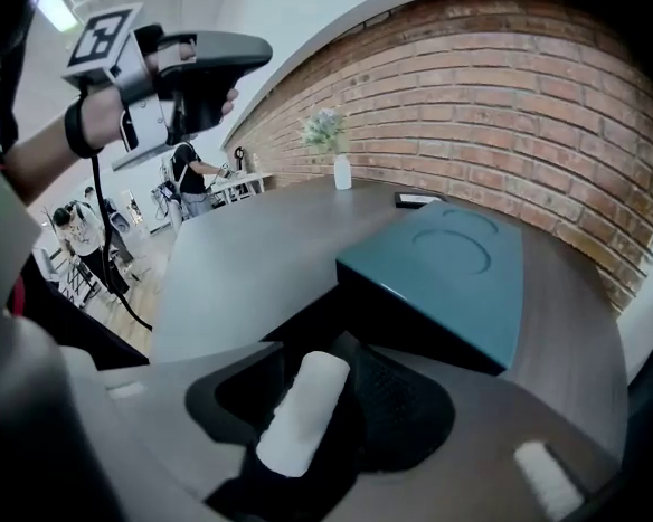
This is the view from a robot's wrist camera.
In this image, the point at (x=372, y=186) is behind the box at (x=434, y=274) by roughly 48.3 cm.
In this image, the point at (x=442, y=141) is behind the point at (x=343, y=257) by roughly 25.0 cm.
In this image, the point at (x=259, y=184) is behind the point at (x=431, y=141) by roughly 105.6 cm.
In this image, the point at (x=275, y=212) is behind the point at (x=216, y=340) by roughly 30.7 cm.
